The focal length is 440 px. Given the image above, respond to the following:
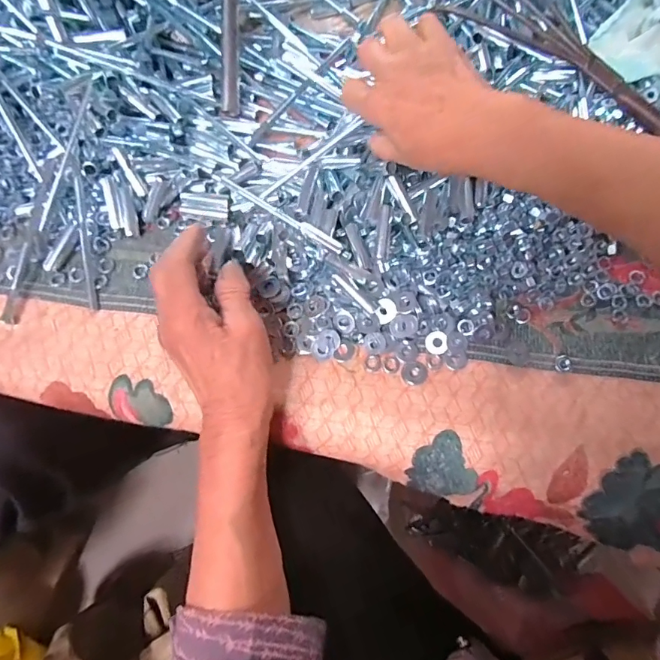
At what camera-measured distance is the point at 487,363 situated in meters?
0.345

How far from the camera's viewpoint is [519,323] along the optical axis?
0.354m

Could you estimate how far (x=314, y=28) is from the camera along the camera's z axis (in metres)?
0.463

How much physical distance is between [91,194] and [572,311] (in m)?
0.431

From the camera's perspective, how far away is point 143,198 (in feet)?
1.297

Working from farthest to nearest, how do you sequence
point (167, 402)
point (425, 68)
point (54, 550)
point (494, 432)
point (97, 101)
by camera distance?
point (54, 550)
point (97, 101)
point (167, 402)
point (494, 432)
point (425, 68)

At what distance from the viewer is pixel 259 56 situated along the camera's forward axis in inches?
17.06

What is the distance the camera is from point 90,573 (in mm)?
810

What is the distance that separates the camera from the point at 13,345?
376 mm

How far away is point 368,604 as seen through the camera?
0.412m

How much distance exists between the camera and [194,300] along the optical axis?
0.293m

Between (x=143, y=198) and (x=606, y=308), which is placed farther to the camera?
(x=143, y=198)

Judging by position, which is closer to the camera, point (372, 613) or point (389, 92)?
point (389, 92)

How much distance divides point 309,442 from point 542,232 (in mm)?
257

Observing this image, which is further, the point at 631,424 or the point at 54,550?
the point at 54,550

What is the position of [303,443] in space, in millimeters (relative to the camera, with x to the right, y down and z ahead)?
(-18, 88, 348)

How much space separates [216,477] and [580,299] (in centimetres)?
31.9

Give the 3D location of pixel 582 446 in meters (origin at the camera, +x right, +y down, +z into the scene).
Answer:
(0.192, 0.088, 0.315)

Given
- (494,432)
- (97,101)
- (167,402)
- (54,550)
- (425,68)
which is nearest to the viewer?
(425,68)

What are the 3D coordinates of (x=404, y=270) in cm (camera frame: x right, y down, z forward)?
(6.5, -5.1, 36.4)

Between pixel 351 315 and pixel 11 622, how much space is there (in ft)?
2.530

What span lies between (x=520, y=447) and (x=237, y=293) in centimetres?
23.6

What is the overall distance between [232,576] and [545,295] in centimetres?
31.3
